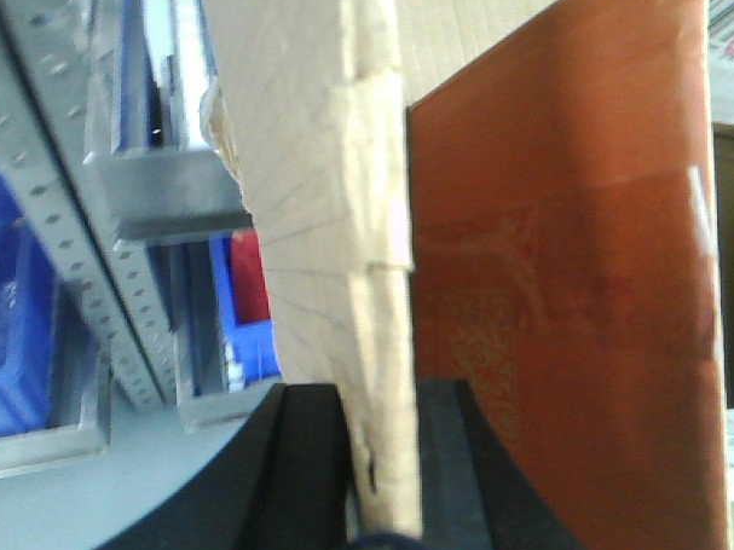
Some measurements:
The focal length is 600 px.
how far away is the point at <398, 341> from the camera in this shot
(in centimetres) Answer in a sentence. The point at <398, 341> sits about 8.2 cm away.
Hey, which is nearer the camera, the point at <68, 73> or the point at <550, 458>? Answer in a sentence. The closer one is the point at <550, 458>.
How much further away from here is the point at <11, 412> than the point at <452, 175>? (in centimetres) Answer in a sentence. The point at <11, 412> sits 54.2 cm further back.
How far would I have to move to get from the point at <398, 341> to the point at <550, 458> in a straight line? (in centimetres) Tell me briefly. approx 9.9 cm
